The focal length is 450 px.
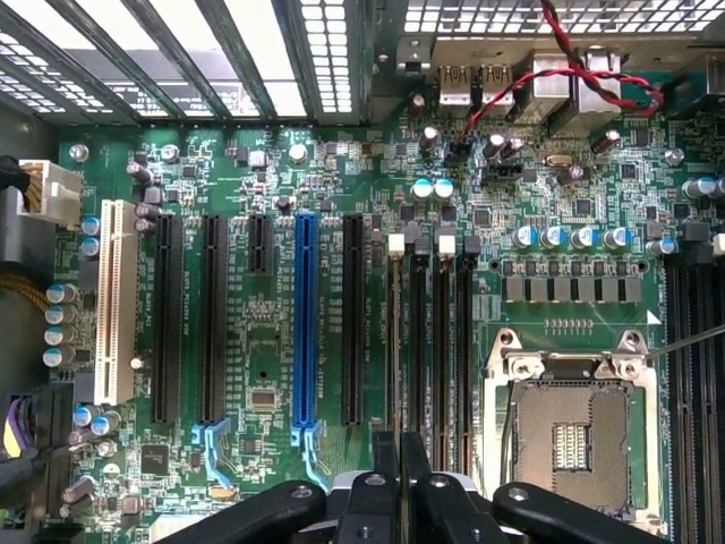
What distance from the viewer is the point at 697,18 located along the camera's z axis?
0.520 feet

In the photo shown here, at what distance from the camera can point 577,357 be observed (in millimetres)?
194

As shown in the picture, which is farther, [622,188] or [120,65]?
[622,188]

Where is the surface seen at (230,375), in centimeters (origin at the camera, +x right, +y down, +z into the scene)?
(-5.8, 4.4, 19.8)

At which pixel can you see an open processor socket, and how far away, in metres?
[573, 436], 0.194 metres

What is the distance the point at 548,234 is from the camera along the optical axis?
0.19m

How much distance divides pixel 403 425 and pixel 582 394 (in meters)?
0.08

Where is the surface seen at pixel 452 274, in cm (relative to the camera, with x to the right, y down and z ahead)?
(4.0, -0.1, 19.8)

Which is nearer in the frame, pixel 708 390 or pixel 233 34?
pixel 233 34

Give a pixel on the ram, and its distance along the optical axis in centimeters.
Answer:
[395,340], 19.6 centimeters

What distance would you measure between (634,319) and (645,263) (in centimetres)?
2.6

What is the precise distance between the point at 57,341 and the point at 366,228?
143 mm

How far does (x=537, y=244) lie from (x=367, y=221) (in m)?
0.08

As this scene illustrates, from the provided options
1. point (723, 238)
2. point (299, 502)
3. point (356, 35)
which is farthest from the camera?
point (723, 238)

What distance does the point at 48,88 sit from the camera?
17.0 centimetres

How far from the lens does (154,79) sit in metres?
0.17

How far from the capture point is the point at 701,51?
17.6 cm

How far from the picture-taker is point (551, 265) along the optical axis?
7.85 inches

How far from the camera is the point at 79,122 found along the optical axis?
20.1 cm
